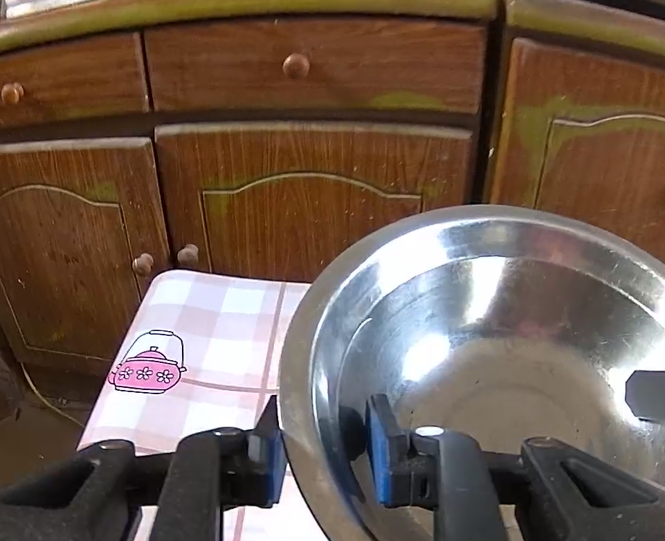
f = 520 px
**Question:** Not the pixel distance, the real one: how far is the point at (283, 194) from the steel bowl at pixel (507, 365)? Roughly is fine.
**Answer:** About 449 millimetres.

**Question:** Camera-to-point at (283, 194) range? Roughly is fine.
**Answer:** About 604 millimetres.

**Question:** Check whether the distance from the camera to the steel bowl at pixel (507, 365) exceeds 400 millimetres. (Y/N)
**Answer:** N.

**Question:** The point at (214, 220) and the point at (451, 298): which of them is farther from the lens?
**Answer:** The point at (214, 220).

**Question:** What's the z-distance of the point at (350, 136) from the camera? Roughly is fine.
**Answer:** About 559 millimetres.

